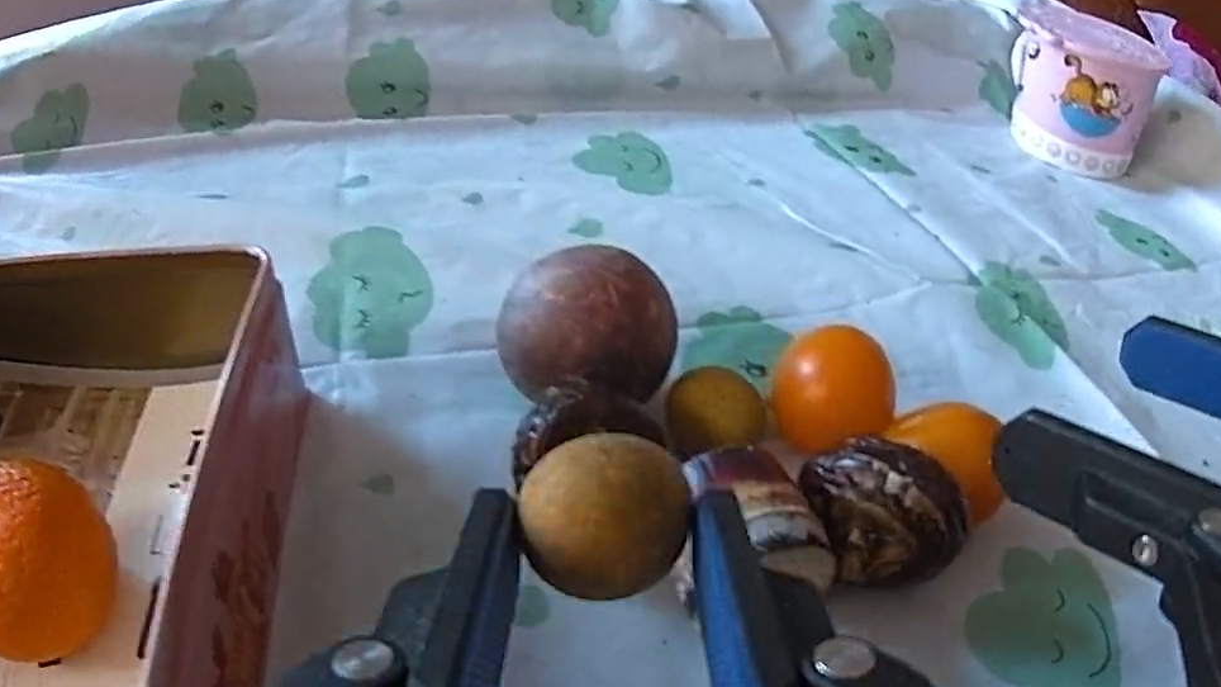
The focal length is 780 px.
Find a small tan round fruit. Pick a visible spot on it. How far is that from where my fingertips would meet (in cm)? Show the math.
Where the fingertips would meet: at (602, 519), depth ≈ 13.1 cm
Small tan round fruit: at (608, 500), depth ≈ 10.9 cm
Ahead = object depth - fingertip depth = 10.9 - 13.1 = -2.2 cm
Right of the fingertips ≈ 0.1 cm
Down from the fingertips ≈ -0.9 cm
Distance = sqrt(ahead^2 + right^2 + down^2) = sqrt((-2.2)^2 + 0.1^2 + (-0.9)^2) = 2.4 cm
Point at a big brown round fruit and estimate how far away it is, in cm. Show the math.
Position in the image: (587, 316)
Opposite edges: (498, 319), (676, 325)
Size in pixels = sqrt((676 - 498)^2 + (325 - 319)^2) = 178 px
Actual size ≈ 4.5 cm
Depth = focal length * actual size / size in pixels = 780 * 4.5 / 178 = 19.7 cm
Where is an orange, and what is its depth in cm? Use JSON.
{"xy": [24, 545], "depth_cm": 12.0}
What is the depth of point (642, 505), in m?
0.110
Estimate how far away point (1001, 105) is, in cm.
46.3
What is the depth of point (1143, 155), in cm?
41.9
